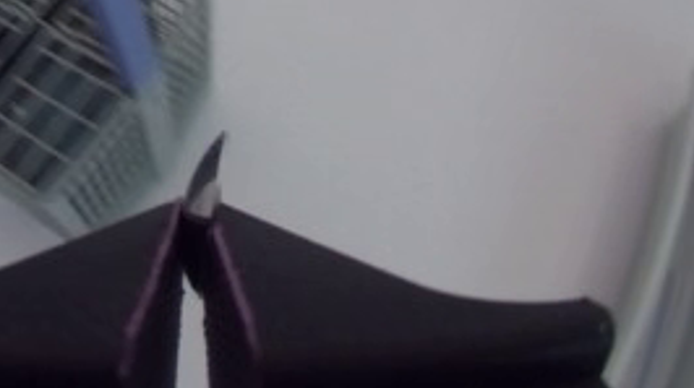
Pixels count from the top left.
Am I right that the surface at (x=84, y=256) is closer to the camera than the surface at (x=264, y=160), or not? (yes/no) -> Yes
How far does the surface at (x=486, y=279) sit from the surface at (x=186, y=79)? A rough figure will do. Don't use digits. -> Two hundred twenty-four millimetres
depth from camera for the surface at (x=270, y=121)
A rough figure will do. Don't use digits. -> Three hundred eighty-five millimetres
distance from camera to the surface at (x=6, y=79)? A rough figure will do. Don't use digits. -> Two hundred thirty-five millimetres
the depth at the surface at (x=43, y=22)? A rough figure will do. Don't use digits. -> Two hundred forty-six millimetres
What depth does the camera see the surface at (x=186, y=79) at? A rough figure will do. Don't use digits. -> Three hundred fourteen millimetres
How far is the surface at (x=486, y=279) from where the picture was taken? A rough figure will do. Don't use digits. -> Three hundred seventy-six millimetres
